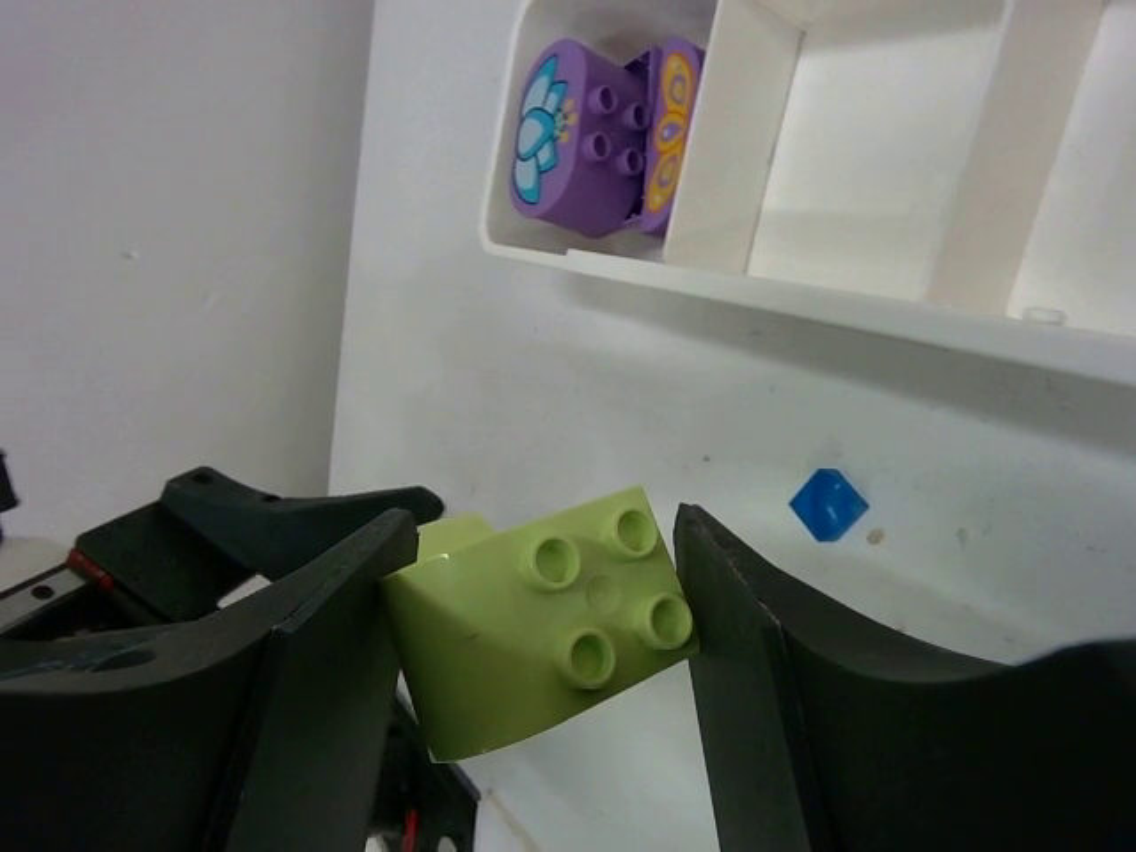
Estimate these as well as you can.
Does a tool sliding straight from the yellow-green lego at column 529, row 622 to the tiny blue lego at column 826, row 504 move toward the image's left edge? no
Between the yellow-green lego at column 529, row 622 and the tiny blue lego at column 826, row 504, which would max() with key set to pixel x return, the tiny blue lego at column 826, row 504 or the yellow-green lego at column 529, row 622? the tiny blue lego
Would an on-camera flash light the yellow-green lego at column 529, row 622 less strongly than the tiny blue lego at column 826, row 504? no
